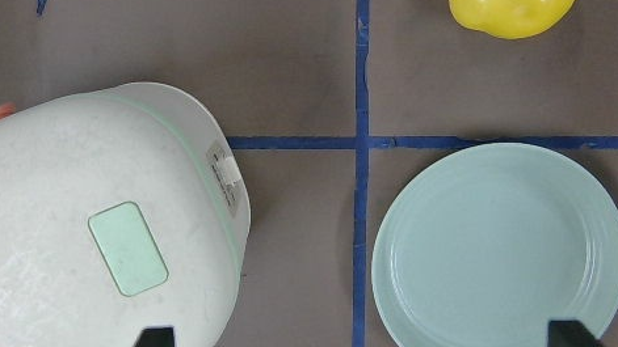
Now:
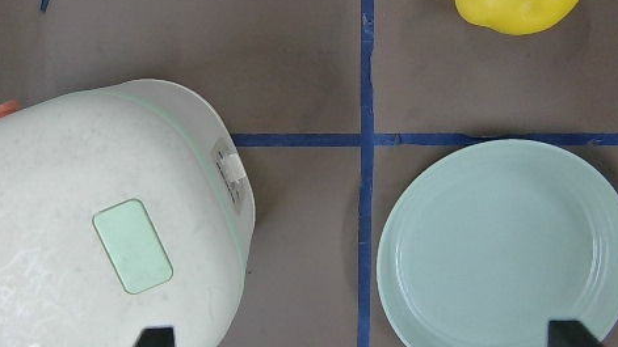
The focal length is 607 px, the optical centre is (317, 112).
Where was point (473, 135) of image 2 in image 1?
[467, 138]
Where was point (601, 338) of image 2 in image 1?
[598, 338]
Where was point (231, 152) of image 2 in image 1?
[227, 155]
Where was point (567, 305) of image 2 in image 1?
[561, 307]
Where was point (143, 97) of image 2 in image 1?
[139, 100]
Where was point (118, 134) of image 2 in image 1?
[114, 136]
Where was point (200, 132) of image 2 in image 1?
[195, 135]
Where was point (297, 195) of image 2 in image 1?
[292, 198]
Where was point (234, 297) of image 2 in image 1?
[229, 300]
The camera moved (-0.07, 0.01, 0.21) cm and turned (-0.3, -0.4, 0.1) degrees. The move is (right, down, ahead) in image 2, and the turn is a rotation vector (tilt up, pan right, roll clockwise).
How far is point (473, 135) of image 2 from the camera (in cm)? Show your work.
Same point in image 1: (467, 138)
Lens distortion: small
Corrected for the turn = (467, 138) rotated by (0.3, 0.4, -0.1) degrees = (472, 135)
Disparity in x = 472 - 473 = -1 px, too small to triangulate
Depth ≈ 48.5 cm
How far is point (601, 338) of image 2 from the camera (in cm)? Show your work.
Same point in image 1: (598, 338)
Lens distortion: small
Corrected for the turn = (598, 338) rotated by (0.3, 0.4, -0.1) degrees = (603, 335)
Disparity in y = 335 - 338 = -3 px, too small to triangulate
Depth ≈ 49.4 cm
